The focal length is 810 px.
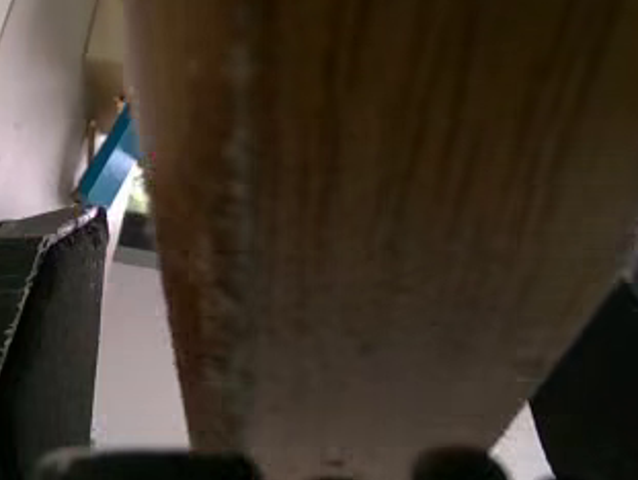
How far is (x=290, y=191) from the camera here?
0.06m

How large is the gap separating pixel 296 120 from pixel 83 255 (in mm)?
48

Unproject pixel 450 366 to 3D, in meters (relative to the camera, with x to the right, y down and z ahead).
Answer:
(0.011, 0.011, 0.071)

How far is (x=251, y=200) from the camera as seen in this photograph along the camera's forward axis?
0.06m

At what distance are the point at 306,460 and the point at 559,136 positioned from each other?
0.04 meters

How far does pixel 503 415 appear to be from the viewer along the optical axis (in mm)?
75

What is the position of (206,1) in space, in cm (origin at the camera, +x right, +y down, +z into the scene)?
(-0.7, -1.4, 4.8)

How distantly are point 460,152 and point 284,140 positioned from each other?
0.041 feet

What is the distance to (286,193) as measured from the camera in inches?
2.39

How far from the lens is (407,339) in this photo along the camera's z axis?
68 millimetres

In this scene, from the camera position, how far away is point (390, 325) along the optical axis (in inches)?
2.65

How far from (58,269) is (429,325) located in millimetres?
38

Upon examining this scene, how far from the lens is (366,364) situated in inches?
2.78

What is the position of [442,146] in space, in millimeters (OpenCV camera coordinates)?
(8, -7, 57)

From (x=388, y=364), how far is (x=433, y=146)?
2.2 cm

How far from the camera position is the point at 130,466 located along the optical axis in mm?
60

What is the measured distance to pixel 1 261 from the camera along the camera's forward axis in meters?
0.07
